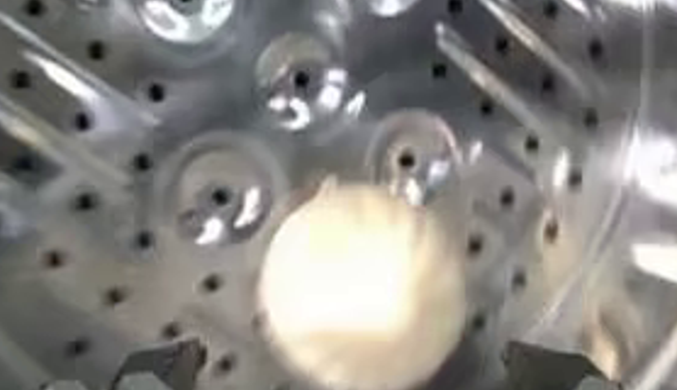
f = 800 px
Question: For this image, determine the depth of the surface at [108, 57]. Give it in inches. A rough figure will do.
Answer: The depth is 11 in.

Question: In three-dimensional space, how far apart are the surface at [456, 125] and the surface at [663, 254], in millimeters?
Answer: About 85 mm, straight-line.

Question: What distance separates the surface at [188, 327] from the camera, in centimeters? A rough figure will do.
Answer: Estimated at 29 cm.

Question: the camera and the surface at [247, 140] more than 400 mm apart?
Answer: No

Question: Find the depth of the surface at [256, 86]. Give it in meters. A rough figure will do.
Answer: It's roughly 0.28 m from the lens.

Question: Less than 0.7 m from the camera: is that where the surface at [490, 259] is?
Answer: Yes

